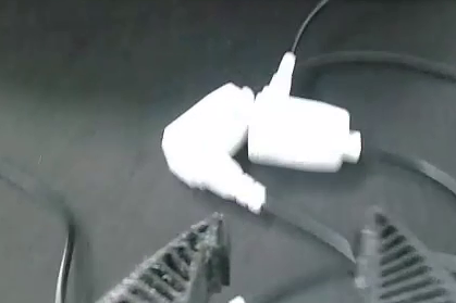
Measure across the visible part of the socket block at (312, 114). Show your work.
Physical size ≈ 5.0 cm
Edges: (255, 105), (349, 121)
Size in the image = sqrt((349 - 255)^2 + (121 - 105)^2) = 95 px
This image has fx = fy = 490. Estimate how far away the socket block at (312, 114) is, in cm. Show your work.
Depth = focal length * physical size / size in the image = 490 * 5.0 / 95 = 25.8 cm
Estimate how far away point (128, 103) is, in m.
0.30
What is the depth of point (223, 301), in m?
0.23
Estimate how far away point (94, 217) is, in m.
0.26
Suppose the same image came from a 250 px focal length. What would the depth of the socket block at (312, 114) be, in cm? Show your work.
Depth = focal length * physical size / size in the image = 250 * 5.0 / 95 = 13.2 cm
